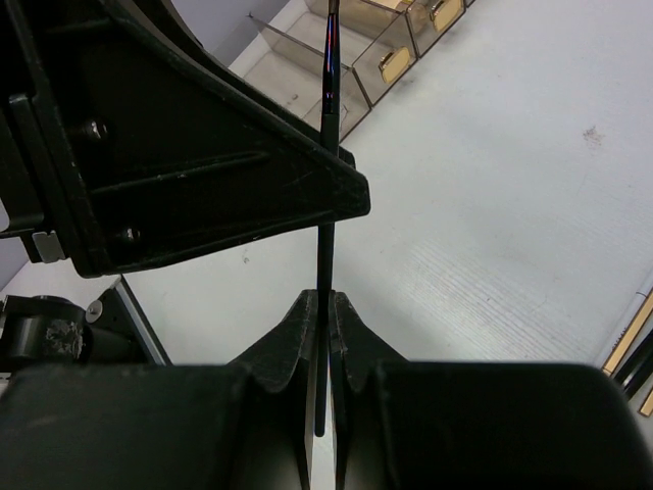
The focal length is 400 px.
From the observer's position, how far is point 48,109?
99mm

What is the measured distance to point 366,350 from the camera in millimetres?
88

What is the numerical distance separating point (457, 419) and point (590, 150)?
389 mm

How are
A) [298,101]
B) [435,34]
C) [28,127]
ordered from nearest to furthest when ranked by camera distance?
[28,127]
[435,34]
[298,101]

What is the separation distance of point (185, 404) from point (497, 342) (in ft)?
1.056

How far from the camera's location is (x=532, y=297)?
0.315m

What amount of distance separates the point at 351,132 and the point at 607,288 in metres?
0.289

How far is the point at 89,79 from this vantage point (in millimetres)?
103

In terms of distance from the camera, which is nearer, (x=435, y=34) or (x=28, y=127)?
(x=28, y=127)

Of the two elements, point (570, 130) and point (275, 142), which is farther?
point (570, 130)

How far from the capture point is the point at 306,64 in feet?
1.658

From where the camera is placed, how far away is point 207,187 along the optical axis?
119mm

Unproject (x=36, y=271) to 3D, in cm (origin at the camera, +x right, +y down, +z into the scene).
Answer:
(-44.0, 4.2, 61.0)

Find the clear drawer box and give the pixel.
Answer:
[352, 87]

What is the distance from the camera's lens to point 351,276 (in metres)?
0.388

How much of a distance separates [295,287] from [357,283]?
6.7 cm

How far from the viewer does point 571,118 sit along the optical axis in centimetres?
35.7

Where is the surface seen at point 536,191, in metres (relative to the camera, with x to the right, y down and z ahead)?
(0.185, -0.045, 0.346)

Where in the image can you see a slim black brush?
[329, 123]
